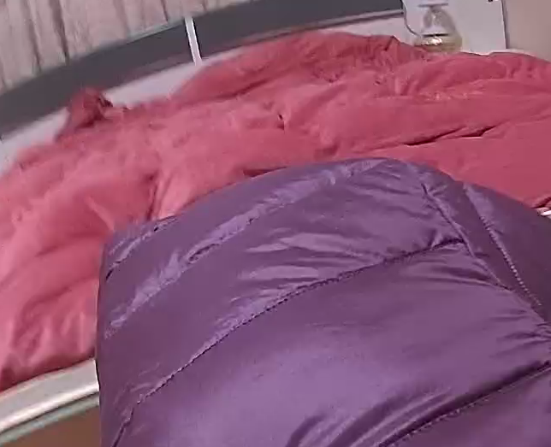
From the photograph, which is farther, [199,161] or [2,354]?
[199,161]

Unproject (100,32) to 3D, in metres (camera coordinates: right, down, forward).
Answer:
(-0.808, -0.862, 2.126)

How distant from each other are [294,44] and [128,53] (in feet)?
2.358

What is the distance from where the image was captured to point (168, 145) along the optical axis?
1219mm

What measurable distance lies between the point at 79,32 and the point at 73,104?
45.3cm

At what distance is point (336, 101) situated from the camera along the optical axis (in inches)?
42.12

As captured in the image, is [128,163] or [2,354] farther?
[128,163]

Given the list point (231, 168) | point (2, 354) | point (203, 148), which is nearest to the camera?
point (2, 354)

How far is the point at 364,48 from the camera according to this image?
192.8 centimetres

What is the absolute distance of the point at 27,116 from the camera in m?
2.113

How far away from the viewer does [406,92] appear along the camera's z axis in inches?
43.14

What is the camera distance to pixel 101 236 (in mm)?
738

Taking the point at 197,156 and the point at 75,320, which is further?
the point at 197,156

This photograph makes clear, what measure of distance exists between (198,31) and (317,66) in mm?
646

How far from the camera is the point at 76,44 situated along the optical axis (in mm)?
2119

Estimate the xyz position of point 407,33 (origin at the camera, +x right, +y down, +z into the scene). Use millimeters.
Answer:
(556, -915, 2315)

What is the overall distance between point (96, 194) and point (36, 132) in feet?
5.184

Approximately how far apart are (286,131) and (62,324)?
55.2 centimetres

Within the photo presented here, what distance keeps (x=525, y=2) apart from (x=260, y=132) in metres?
1.840

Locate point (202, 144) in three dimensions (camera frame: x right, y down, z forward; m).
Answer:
(-0.153, -0.164, 1.059)

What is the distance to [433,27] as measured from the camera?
2.303m

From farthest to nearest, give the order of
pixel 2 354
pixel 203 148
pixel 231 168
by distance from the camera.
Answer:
pixel 203 148, pixel 231 168, pixel 2 354

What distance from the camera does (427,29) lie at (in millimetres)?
2304
